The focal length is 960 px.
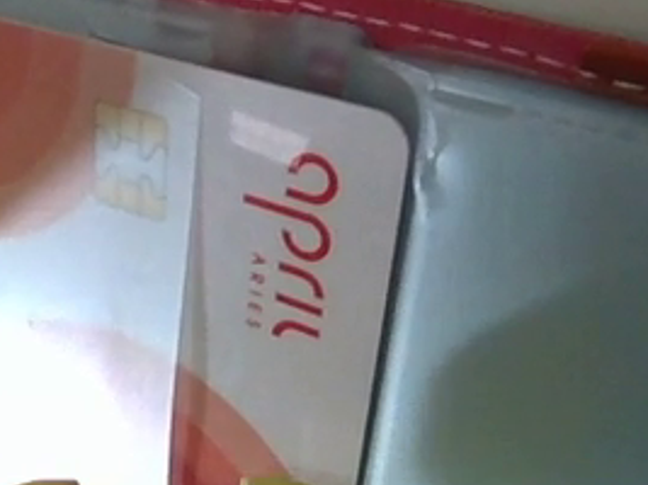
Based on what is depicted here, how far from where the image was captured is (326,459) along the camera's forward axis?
105 mm

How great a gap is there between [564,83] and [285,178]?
0.086 ft

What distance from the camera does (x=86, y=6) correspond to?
0.09 metres

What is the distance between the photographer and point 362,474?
10.3 centimetres

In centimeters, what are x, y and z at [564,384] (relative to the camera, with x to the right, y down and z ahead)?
(2.0, 1.2, 8.9)

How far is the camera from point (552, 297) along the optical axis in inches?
3.36

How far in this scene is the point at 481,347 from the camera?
91 mm

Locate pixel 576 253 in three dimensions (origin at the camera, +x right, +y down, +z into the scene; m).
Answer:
(0.020, 0.001, 0.082)

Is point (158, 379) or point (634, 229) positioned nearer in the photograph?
point (634, 229)

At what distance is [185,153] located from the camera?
0.309ft

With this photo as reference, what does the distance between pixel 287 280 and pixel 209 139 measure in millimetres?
16

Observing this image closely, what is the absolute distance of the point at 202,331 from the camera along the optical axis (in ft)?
0.34

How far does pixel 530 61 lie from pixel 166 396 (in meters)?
0.06

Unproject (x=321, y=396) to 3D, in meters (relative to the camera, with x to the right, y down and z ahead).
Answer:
(-0.001, 0.016, 0.101)

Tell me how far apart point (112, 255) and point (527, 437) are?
46 millimetres

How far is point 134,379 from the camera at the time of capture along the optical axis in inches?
4.36

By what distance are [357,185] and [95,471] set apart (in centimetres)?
5.7

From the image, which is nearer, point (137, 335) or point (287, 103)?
point (287, 103)

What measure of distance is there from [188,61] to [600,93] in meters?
0.04

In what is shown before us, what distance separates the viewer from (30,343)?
115 millimetres
